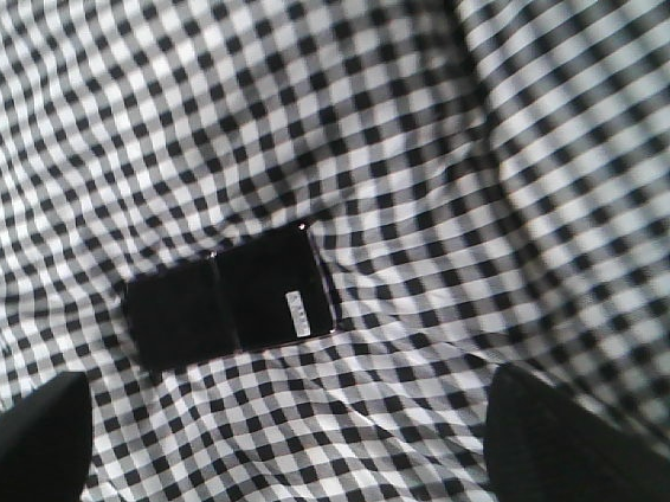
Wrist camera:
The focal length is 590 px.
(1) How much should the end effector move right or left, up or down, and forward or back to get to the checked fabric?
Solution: Move the gripper 3.9 in to the right, 0.5 in up and 9.1 in forward.
